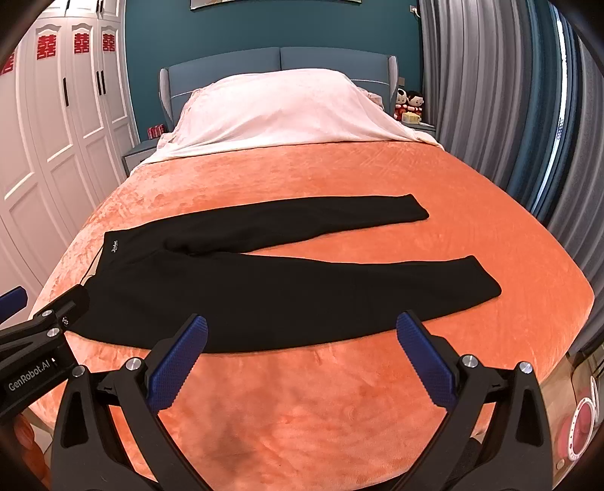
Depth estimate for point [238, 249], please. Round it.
46 centimetres
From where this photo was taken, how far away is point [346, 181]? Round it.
71 centimetres
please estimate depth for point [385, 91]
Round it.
149 centimetres
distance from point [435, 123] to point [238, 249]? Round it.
206 centimetres
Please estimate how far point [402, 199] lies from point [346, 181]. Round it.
19 centimetres
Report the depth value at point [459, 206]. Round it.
59 centimetres
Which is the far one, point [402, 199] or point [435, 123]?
point [435, 123]
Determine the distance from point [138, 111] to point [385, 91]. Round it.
220 centimetres
